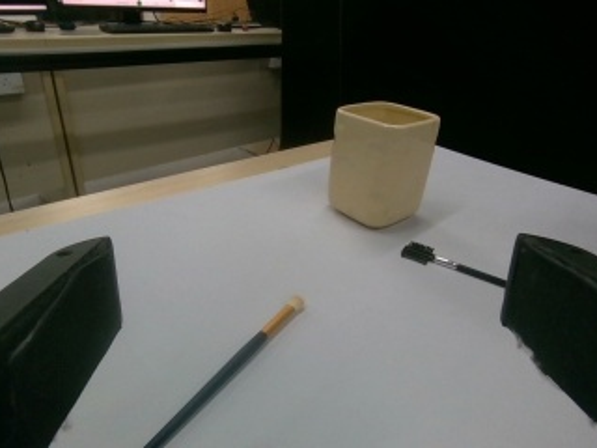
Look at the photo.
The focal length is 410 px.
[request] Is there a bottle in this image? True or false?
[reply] false
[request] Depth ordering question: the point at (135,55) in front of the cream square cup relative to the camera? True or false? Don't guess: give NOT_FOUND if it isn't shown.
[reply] false
